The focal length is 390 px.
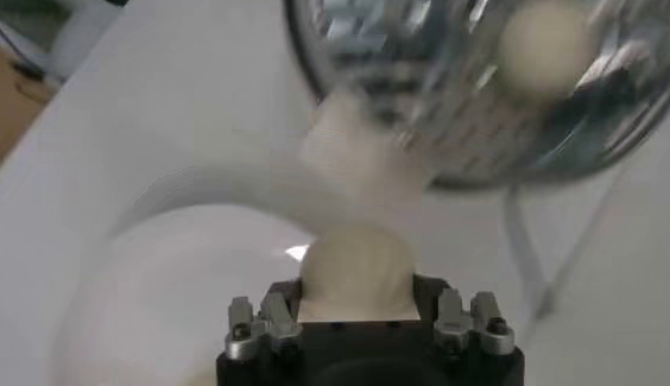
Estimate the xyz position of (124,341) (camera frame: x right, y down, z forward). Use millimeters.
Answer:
(-206, 145, 383)

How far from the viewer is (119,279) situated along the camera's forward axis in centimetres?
37.7

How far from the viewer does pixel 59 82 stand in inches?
34.06

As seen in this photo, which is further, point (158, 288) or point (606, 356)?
point (606, 356)

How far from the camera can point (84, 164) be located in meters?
0.386

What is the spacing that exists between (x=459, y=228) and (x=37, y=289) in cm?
43.6

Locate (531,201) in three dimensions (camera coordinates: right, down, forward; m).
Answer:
(0.237, 0.010, 0.462)

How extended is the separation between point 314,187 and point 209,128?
12.2cm

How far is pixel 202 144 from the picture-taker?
1.322ft

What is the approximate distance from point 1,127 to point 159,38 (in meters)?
0.899

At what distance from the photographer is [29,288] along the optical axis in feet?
1.237

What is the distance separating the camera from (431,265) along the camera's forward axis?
441mm

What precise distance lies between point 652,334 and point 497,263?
0.589ft

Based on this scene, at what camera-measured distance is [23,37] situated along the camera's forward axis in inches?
35.22

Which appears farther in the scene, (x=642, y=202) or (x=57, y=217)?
(x=642, y=202)

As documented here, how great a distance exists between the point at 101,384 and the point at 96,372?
0.013 metres

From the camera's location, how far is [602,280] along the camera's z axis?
1.551 ft

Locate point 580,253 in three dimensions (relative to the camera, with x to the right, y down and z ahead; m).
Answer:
(0.305, 0.075, 0.471)

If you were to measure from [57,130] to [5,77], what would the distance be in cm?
83.5

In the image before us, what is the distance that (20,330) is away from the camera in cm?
37.5

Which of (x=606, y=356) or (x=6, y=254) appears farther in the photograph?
(x=606, y=356)
